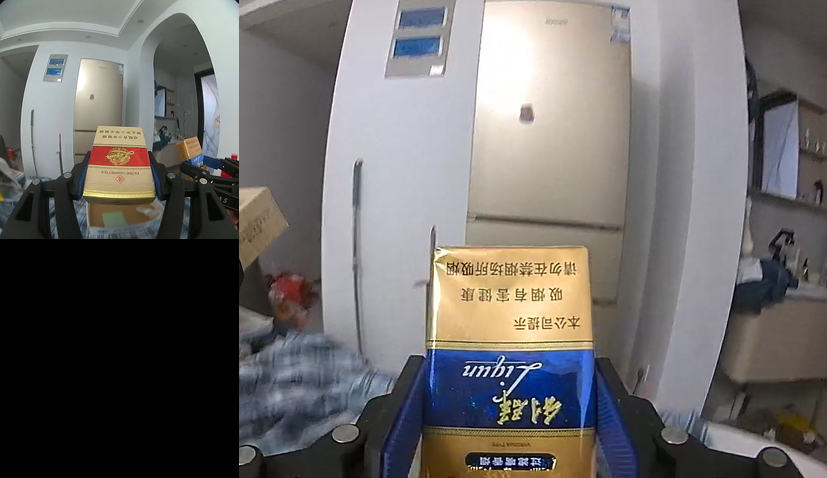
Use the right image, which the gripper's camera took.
What depth does the camera see the blue-and-gold soft cigarette pack at (507, 379) at?
~0.10 m

What's the z-distance of the surface at (362, 312) from the camera?
~1.77 m

How far into the scene is the surface at (581, 275), counting from the camera?
~0.12 m

What's the camera depth reading for the surface at (469, 85)?
~1.65 m

